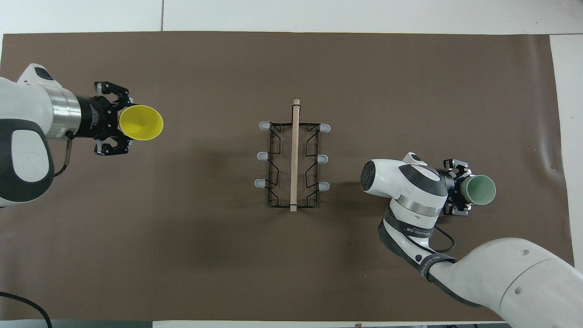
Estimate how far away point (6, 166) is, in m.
0.383
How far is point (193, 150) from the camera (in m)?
0.863
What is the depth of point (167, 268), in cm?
82.1
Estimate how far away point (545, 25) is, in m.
0.908
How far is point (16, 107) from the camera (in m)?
0.415
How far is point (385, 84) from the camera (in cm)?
88.2
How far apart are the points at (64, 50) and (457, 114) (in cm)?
113.9
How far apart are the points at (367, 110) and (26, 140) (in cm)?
74.3
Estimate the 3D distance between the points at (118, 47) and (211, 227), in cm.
58.2
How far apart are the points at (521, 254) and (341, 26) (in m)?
0.735
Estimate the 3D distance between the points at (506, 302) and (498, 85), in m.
0.696
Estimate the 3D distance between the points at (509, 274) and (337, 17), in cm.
77.8
